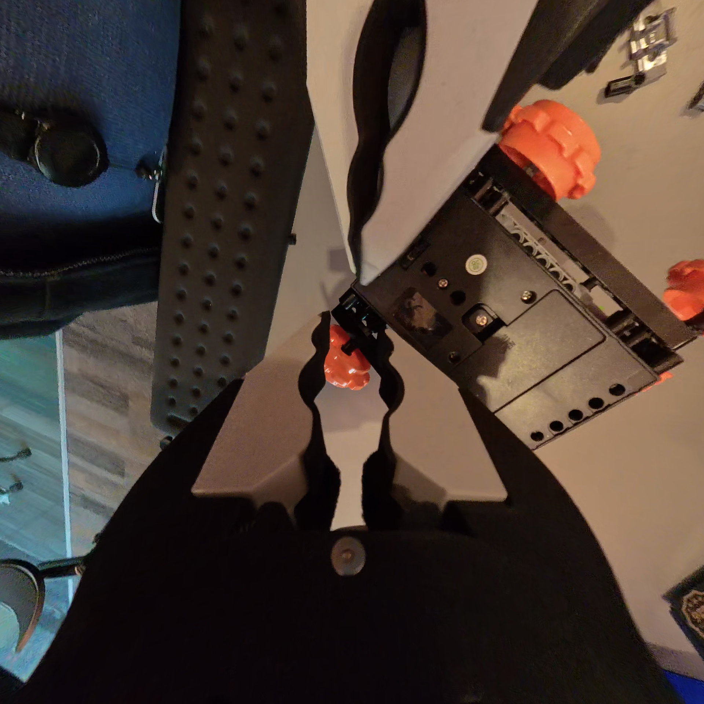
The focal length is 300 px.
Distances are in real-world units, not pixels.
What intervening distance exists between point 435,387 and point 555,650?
59 millimetres

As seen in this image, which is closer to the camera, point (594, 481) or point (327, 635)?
point (327, 635)

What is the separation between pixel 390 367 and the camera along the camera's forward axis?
10.2cm

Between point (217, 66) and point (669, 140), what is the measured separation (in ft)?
0.905

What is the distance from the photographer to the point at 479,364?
0.123 m

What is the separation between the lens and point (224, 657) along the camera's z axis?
0.129 feet

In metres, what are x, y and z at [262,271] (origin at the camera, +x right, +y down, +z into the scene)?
(-0.069, -0.062, 0.228)

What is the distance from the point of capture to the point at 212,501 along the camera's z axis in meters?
0.061

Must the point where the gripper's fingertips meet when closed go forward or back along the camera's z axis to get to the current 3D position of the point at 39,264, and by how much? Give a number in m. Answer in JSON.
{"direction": "forward", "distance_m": 0.021}

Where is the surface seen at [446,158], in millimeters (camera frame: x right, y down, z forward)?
(25, -52, 80)

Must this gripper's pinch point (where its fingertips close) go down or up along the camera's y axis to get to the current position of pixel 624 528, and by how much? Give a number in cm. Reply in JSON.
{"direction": "down", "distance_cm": 16.3}

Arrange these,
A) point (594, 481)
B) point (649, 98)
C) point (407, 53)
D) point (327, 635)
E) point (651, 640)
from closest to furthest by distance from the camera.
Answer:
point (327, 635)
point (407, 53)
point (649, 98)
point (594, 481)
point (651, 640)

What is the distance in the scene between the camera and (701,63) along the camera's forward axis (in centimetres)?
15.8

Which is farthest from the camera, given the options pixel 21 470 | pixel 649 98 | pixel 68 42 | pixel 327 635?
pixel 21 470

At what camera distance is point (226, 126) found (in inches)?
7.80

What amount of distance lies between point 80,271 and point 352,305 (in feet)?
0.603

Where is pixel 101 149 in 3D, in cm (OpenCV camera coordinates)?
(-13.0, -10.5, 15.4)

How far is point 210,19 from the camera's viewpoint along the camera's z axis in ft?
0.593

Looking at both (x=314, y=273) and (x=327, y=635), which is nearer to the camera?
(x=327, y=635)

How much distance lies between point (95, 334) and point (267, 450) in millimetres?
2024

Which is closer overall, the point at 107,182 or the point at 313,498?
the point at 107,182

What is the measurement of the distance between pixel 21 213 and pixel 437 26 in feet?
0.684

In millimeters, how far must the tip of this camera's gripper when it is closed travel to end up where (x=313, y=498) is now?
212

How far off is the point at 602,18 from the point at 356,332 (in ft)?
0.374

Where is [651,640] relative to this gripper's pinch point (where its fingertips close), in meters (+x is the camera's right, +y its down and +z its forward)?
(0.278, 0.283, 0.122)

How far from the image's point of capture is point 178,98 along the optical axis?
199mm

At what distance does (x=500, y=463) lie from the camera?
0.228 feet
